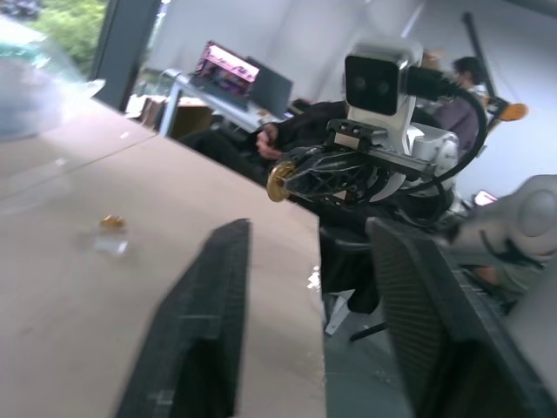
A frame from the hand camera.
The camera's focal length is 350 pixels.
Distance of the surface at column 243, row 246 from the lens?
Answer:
The surface at column 243, row 246 has a depth from the camera of 8.1 cm.
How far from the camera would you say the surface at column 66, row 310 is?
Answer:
The surface at column 66, row 310 sits 27.3 cm from the camera.
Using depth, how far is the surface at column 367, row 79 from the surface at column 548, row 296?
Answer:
The actual distance between the surface at column 367, row 79 and the surface at column 548, row 296 is close to 18.9 cm.
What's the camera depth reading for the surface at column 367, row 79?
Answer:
The camera sees the surface at column 367, row 79 at a depth of 24.9 cm.
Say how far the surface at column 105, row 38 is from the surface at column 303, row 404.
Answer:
Measured point to point, the surface at column 105, row 38 and the surface at column 303, row 404 are 156.6 cm apart.
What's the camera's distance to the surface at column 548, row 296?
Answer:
The distance from the camera to the surface at column 548, row 296 is 21.8 cm.
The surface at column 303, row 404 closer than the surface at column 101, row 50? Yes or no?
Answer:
Yes.
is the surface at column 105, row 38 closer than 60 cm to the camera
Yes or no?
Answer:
No.
